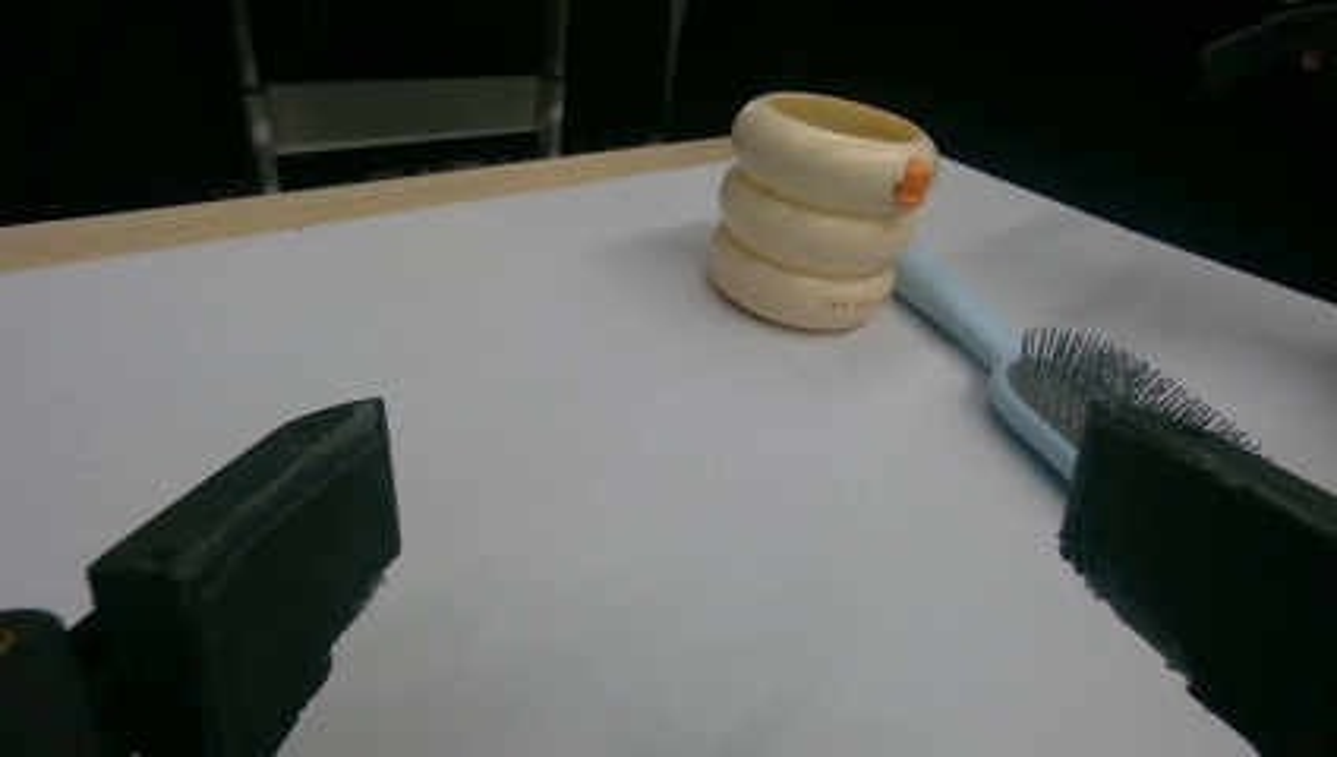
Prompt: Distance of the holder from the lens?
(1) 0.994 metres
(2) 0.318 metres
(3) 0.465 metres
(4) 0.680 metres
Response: (2)

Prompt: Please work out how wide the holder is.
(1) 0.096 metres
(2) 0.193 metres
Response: (1)

